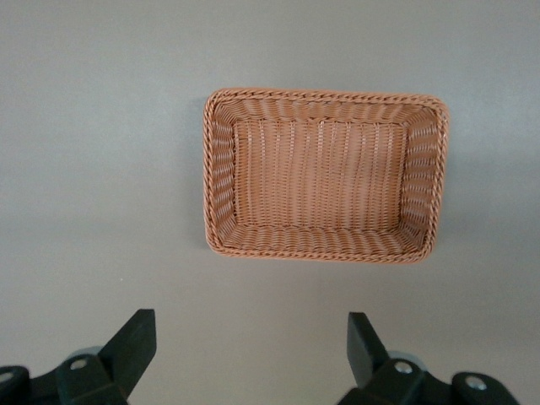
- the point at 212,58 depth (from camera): 50.2 centimeters
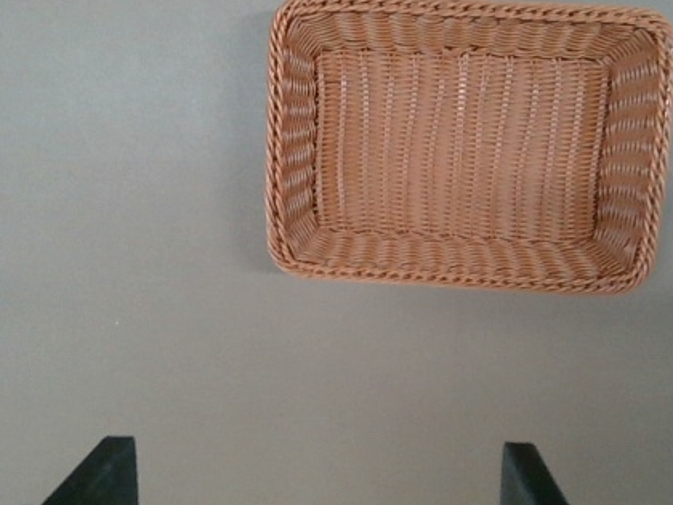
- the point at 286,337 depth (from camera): 64.0 centimeters
